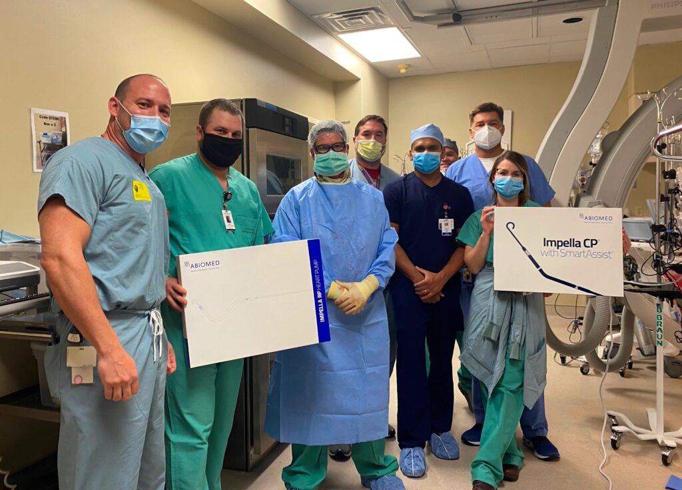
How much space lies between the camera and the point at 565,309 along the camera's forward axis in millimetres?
5797

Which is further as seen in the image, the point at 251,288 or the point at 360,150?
the point at 360,150

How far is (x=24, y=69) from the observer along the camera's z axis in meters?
2.20

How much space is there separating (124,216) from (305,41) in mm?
3318

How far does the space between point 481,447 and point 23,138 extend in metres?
2.48

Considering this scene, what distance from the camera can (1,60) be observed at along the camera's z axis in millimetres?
2098

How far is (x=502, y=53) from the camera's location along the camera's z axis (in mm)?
5469

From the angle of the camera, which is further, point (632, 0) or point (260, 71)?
point (260, 71)

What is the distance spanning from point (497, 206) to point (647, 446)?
5.31 feet

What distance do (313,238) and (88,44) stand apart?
1649 millimetres

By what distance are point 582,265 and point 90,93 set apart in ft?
8.33

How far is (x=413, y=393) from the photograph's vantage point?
235 centimetres

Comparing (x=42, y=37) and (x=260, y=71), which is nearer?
(x=42, y=37)

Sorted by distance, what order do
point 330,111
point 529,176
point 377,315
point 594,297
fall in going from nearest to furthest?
point 377,315
point 529,176
point 594,297
point 330,111

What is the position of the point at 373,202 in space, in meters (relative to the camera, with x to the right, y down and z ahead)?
(0.14, -0.18, 2.09)

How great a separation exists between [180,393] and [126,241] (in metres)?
0.61

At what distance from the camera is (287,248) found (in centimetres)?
176

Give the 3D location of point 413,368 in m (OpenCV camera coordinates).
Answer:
(0.35, 0.60, 2.35)

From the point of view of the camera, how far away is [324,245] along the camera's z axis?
198cm

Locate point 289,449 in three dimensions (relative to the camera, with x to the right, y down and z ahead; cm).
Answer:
(-28, 111, 265)

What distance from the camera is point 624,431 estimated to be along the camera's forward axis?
8.69 ft

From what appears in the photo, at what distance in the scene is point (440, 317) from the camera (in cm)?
239

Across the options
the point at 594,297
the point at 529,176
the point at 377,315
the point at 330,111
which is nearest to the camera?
the point at 377,315
